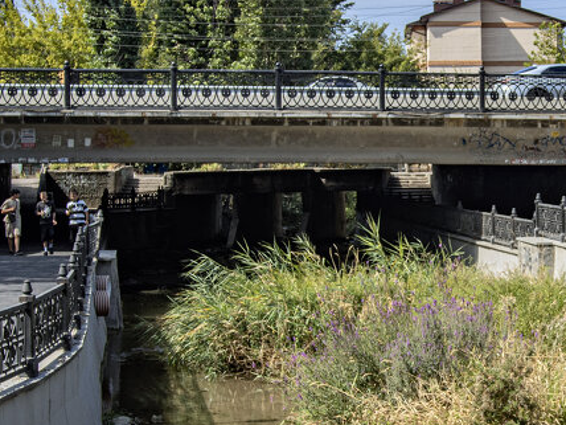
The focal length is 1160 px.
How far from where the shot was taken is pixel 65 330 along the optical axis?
15.0 m

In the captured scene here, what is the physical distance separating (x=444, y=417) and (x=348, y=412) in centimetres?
166

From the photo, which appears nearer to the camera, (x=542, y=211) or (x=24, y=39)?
(x=542, y=211)

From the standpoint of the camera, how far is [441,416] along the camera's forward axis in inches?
458

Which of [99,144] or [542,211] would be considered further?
[99,144]

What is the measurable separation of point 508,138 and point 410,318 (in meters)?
20.1

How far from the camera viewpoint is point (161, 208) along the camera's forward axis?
4750 cm

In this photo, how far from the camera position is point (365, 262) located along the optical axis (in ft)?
81.6

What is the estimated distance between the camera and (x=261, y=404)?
1923cm

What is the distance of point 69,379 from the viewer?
14069mm

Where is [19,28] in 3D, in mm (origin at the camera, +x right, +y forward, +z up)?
(-13879, 65166, 9802)

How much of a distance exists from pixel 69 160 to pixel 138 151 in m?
1.83

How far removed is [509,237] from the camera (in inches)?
1029

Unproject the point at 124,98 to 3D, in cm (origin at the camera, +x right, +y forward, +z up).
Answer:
(-415, 3215, 304)

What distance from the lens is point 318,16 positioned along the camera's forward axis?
181 feet

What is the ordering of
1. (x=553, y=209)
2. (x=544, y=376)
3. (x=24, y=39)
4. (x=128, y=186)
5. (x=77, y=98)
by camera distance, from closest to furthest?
(x=544, y=376)
(x=553, y=209)
(x=77, y=98)
(x=128, y=186)
(x=24, y=39)

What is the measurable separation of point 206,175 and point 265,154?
1071cm

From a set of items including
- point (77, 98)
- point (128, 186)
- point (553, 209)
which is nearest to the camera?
point (553, 209)

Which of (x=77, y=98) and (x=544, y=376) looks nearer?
(x=544, y=376)

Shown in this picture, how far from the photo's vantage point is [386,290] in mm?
19408

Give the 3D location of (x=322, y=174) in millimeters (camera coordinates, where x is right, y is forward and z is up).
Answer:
(1529, 45037, 1476)

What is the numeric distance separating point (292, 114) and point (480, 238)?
259 inches

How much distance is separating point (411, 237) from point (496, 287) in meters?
19.8
